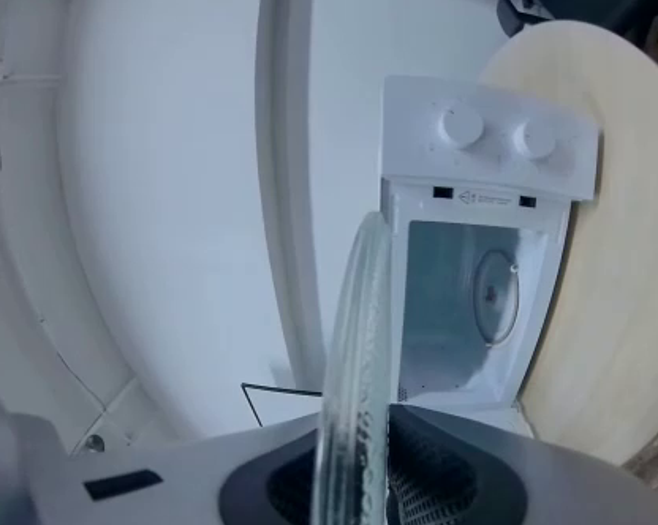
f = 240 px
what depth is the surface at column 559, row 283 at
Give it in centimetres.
~22.9 centimetres.
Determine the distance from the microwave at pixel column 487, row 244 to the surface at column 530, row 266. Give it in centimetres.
~14.6 centimetres.
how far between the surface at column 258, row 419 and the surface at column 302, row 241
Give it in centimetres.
~109.3 centimetres.
